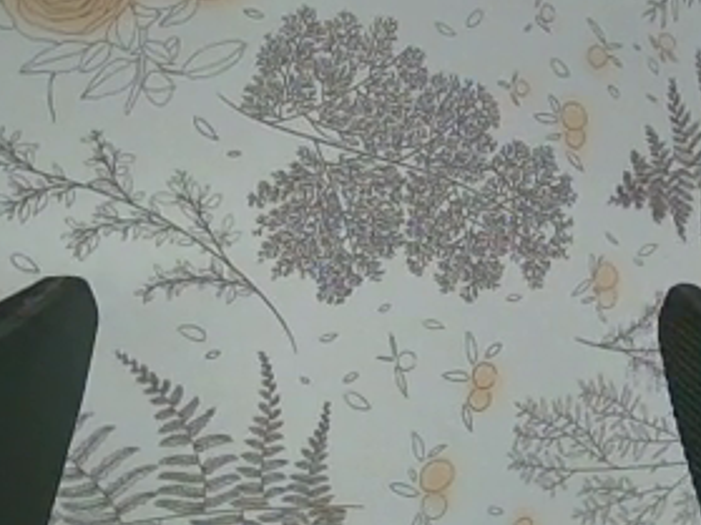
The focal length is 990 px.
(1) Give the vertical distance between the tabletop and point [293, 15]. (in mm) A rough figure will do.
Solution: 0
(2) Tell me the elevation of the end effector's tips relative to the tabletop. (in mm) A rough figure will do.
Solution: 144
